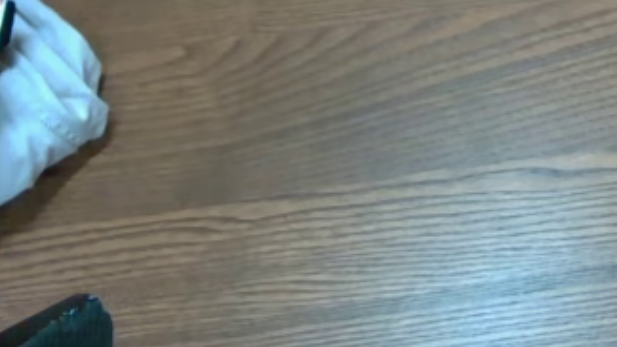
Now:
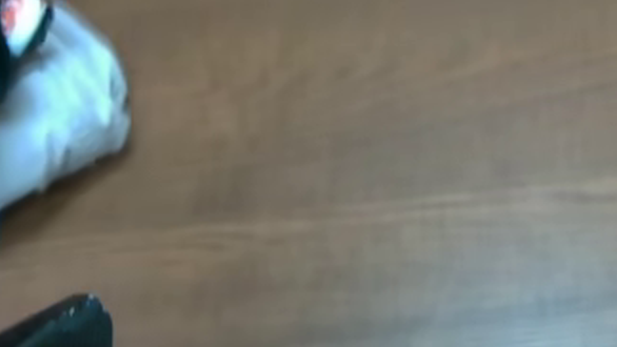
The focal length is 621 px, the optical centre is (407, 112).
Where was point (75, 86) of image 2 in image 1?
[47, 80]
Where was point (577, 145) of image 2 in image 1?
[551, 117]
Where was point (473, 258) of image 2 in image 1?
[448, 236]
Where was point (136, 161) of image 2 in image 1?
[118, 141]
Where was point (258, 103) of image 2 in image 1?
[234, 75]
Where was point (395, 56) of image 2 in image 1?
[370, 17]
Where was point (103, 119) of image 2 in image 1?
[81, 112]
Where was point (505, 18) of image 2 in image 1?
out of view
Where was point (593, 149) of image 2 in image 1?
[565, 120]
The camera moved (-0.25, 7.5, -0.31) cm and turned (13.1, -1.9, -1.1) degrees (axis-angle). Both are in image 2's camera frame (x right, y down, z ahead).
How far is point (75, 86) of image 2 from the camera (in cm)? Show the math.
In image 1: (47, 80)
Lens distortion: small
With the camera's turn undone = (47, 80) rotated by (-13.1, 1.9, 1.1) degrees = (69, 216)
Shift in y = 216 - 86 = 130 px
Pixels from centre = 216 - 112 = 104 px
Depth = (focal length * move down - pixels from centre * move ahead) / shift = (621 * 7.5 - 104 * (-0.31)) / 130 = (4657.5 - (-32.24)) / 130 = 4689.74 / 130 = 36.1 cm
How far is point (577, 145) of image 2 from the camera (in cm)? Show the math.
In image 1: (551, 117)
Lens distortion: small
With the camera's turn undone = (551, 117) rotated by (-13.1, 1.9, 1.1) degrees = (576, 266)
Shift in y = 266 - 145 = 121 px
Pixels from centre = 266 - 112 = 154 px
Depth = (focal length * move down - pixels from centre * move ahead) / shift = (621 * 7.5 - 154 * (-0.31)) / 121 = (4657.5 - (-47.74)) / 121 = 4705.24 / 121 = 38.9 cm
